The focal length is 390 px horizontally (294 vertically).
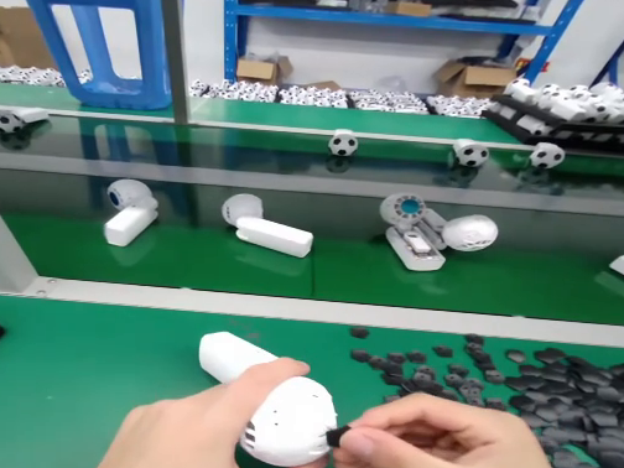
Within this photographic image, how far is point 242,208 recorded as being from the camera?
55.4cm

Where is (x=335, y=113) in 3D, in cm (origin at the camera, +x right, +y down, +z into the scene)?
(10.1, -82.0, 220.8)

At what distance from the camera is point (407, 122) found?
2206 mm

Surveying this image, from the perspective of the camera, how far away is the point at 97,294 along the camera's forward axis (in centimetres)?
38.5

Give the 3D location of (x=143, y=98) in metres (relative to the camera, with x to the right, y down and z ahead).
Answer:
(-0.463, -0.480, 1.079)

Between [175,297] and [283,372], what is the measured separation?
0.220m

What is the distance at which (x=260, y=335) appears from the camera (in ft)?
1.219

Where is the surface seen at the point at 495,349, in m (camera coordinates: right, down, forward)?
(0.191, 0.163, 0.413)

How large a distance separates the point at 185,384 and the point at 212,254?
290 mm

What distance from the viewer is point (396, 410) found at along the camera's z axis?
0.203m

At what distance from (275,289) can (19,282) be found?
11.91 inches

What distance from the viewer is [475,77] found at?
8.614 feet

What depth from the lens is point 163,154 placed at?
47.25 inches

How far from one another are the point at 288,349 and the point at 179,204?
1.096m

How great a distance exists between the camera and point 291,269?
1.771 ft

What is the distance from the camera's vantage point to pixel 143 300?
1.242 ft
